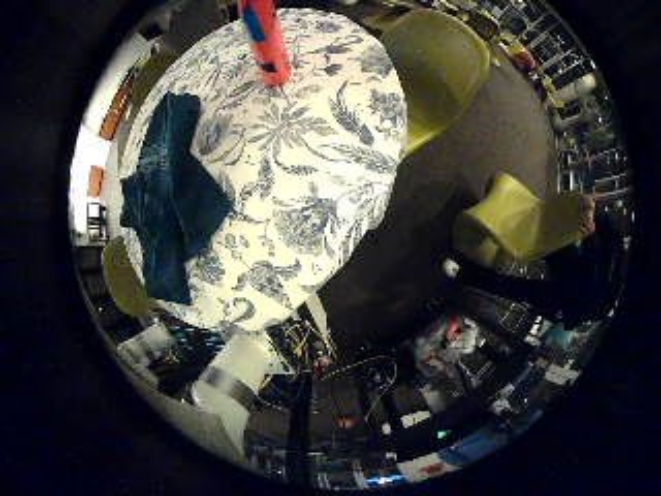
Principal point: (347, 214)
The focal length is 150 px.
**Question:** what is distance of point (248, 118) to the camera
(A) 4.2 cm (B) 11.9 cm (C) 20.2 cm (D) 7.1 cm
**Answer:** (C)

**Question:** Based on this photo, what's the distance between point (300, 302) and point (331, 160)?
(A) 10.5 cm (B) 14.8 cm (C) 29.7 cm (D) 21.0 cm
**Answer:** (D)

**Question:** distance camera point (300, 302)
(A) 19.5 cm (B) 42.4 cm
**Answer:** (A)

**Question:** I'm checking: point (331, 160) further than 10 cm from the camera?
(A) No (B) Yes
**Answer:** (B)

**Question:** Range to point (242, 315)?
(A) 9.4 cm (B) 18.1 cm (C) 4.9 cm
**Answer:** (B)

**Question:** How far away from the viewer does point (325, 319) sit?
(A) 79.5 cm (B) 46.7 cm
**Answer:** (A)

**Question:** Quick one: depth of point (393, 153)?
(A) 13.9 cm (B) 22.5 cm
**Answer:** (B)

